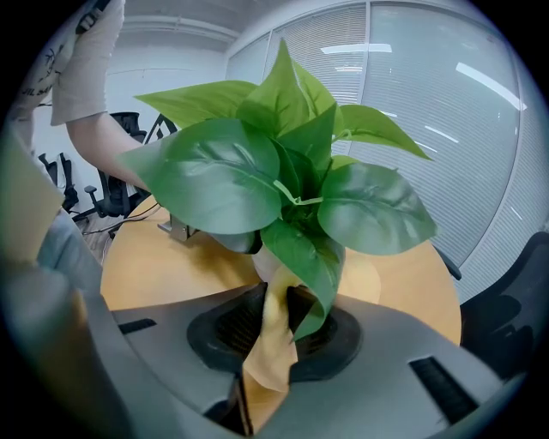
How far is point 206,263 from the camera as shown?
0.585 feet

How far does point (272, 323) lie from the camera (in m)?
0.09

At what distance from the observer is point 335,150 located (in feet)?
2.76

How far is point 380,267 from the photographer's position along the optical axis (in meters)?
0.22

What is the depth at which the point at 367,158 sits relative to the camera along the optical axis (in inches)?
28.12

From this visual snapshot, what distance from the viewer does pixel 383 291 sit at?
6.94 inches

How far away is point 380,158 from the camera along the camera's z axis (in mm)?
654
